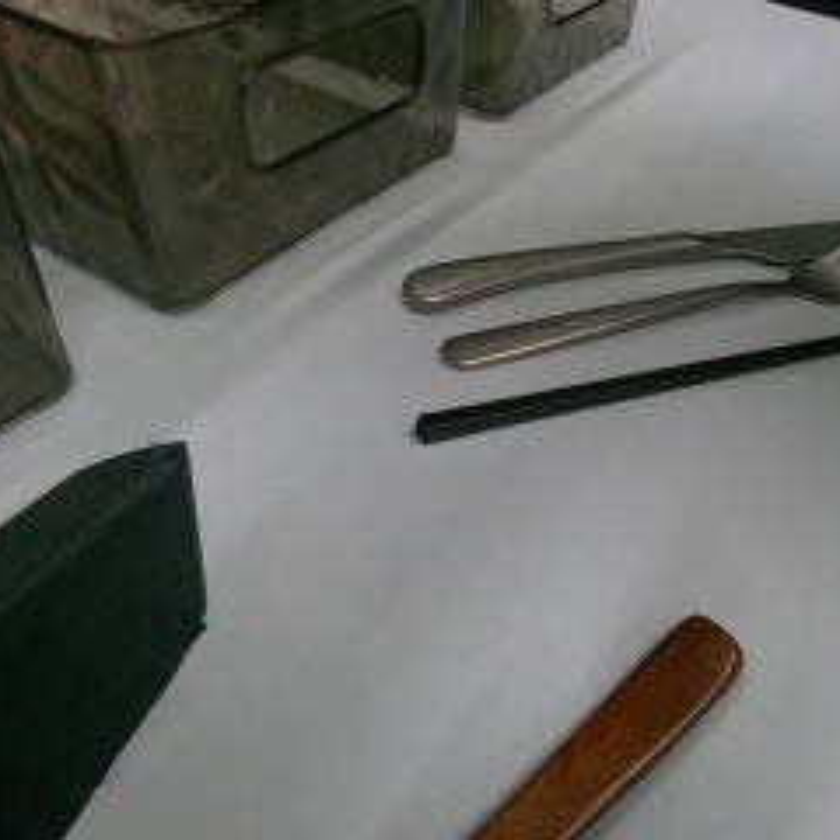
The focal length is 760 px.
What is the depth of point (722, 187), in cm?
31.7
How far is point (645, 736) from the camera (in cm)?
14.5
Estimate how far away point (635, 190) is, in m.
0.306
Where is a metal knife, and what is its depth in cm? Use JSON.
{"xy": [600, 264], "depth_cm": 26.0}
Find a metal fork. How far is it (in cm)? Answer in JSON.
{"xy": [684, 306], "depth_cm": 24.9}
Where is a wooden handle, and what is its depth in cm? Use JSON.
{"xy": [624, 726], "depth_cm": 14.6}
